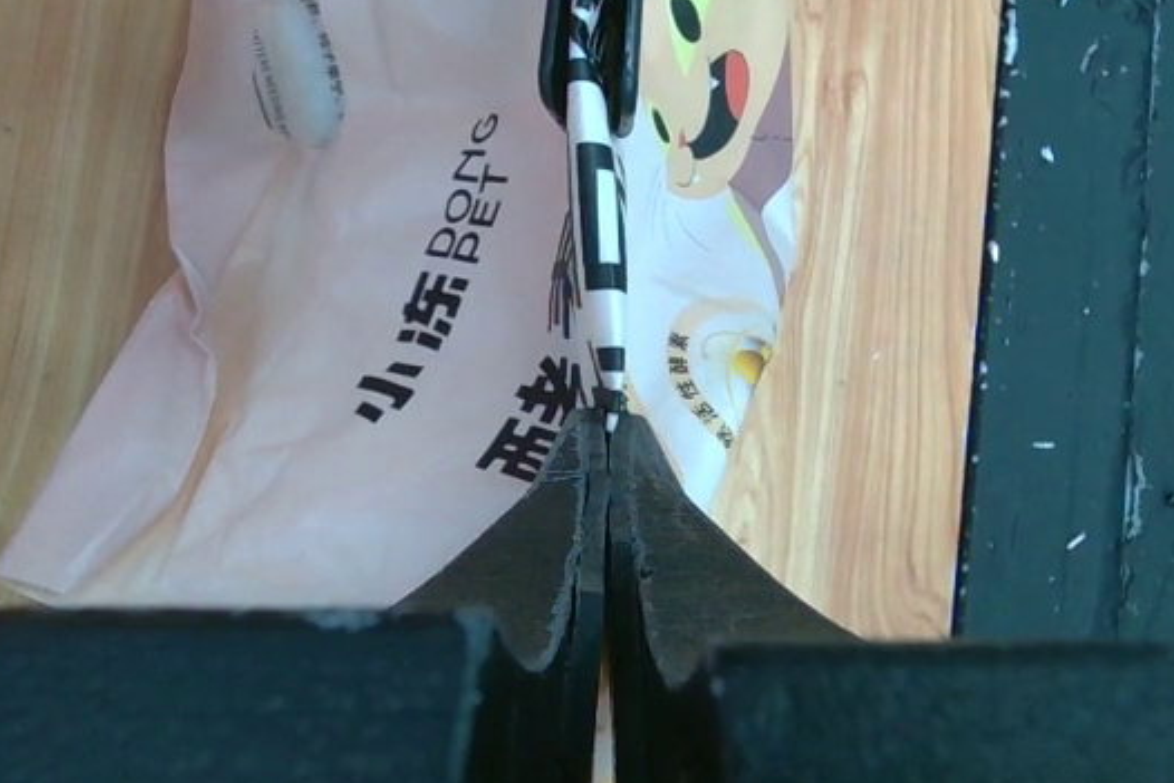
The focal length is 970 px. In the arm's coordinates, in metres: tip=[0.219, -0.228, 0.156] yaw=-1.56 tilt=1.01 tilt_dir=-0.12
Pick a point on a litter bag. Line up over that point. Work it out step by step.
Litter bag: at (340, 391)
Going straight down, the gripper lands at: (503, 429)
Error right in the image ~ -0.042 m
Error up in the image ~ 0.006 m
Image right, in the arm's axes = (cos(yaw), sin(yaw)) = (cos(-1.56), sin(-1.56)) = (0.011, -1.000)
Image up, in the arm's axes = (-sin(yaw), cos(yaw)) = (1.000, 0.011)
Move = error right * image right + error up * image up = -0.042 * (0.011, -1.000) + 0.006 * (1.000, 0.011) = (0.006, 0.042) m
New position = tip + move = (0.219, -0.228) + (0.006, 0.042) = (0.225, -0.186) m
Distance to move = sqrt(0.006**2 + 0.042**2) = 0.042 m
Lined up before the move (within 0.02 m)? 0.042 >= 0.02, so no
